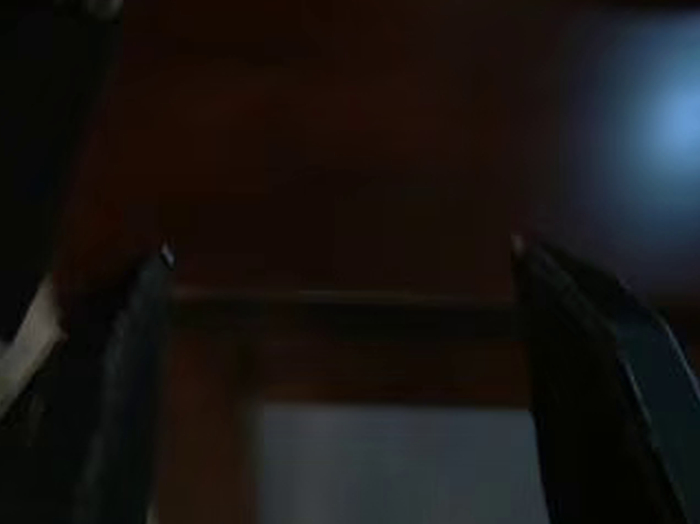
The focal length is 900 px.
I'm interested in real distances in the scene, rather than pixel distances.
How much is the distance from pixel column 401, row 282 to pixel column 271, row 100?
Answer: 0.084 meters.
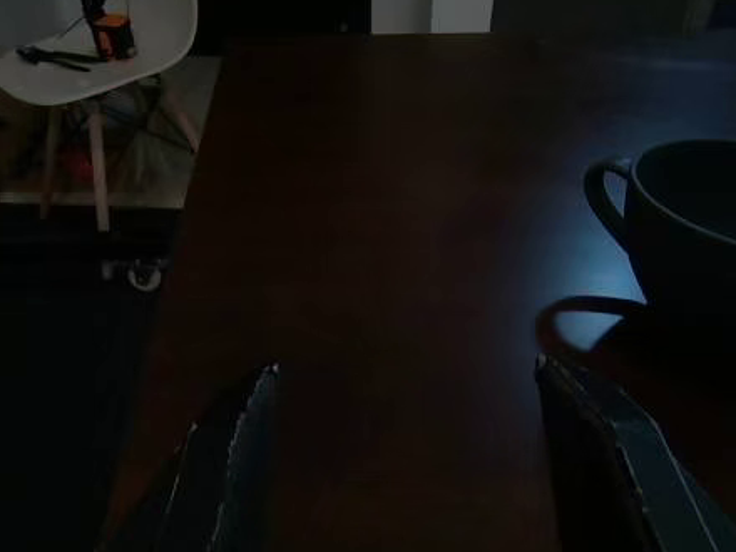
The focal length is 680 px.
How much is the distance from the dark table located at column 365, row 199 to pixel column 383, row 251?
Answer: 0.050 meters.
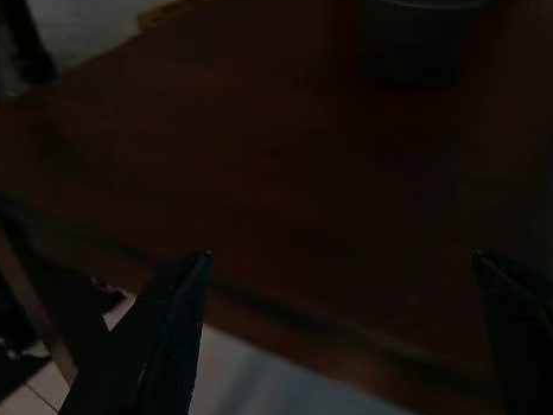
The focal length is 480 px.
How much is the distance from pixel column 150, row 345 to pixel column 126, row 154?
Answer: 0.233 meters.
